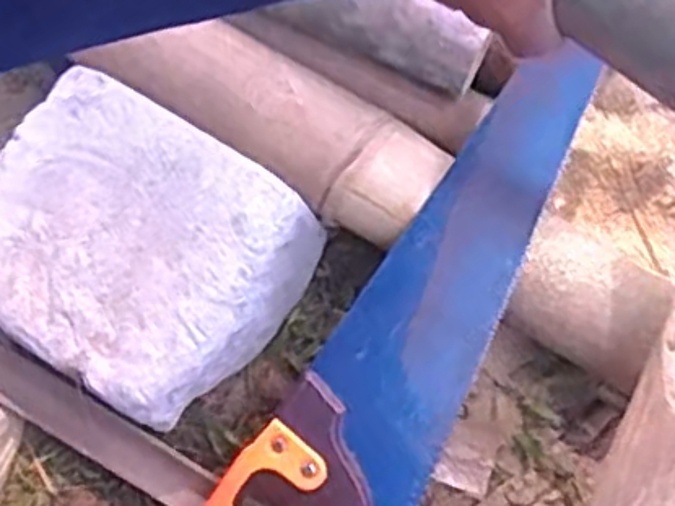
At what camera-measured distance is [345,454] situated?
0.645m

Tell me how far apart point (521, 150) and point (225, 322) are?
23.6 centimetres

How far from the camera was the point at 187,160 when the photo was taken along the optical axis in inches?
25.65

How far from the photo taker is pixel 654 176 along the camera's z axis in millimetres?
729

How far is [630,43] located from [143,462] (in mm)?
481

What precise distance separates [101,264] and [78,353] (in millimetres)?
64

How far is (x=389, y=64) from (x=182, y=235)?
7.59 inches

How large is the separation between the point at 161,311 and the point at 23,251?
0.108m

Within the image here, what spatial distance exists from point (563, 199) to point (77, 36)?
1.597 ft

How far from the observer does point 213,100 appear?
2.126ft

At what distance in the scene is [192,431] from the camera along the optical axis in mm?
701

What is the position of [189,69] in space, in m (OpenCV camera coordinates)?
(-0.104, -0.128, 0.635)

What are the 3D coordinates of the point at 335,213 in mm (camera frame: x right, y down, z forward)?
(-2, -28, 666)

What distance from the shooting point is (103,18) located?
325 mm

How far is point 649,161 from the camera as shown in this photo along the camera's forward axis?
0.725 meters

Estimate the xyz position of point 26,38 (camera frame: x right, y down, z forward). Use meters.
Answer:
(-0.109, -0.075, 0.314)

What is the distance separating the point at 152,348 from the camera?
625 mm

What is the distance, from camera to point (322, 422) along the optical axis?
0.645 meters
